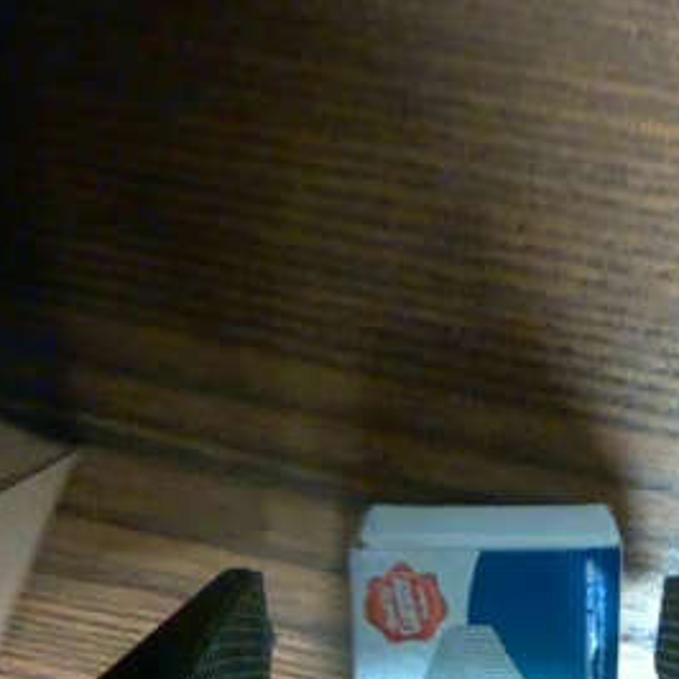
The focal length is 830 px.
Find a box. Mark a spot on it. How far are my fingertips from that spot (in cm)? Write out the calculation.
Where the fingertips would meet: pixel (455, 598), depth ≈ 9.5 cm
Box: pixel (483, 580), depth ≈ 8.8 cm
Forward = object depth - fingertip depth = 8.8 - 9.5 = -0.7 cm
Right of the fingertips ≈ 0.3 cm
Down from the fingertips ≈ -0.4 cm
Total distance = √(forward² + right² + down²) = √((-0.7)² + 0.3² + (-0.4)²) = 0.9 cm
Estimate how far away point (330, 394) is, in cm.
10.6
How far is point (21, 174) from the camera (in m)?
0.105
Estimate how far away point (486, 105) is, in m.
0.101
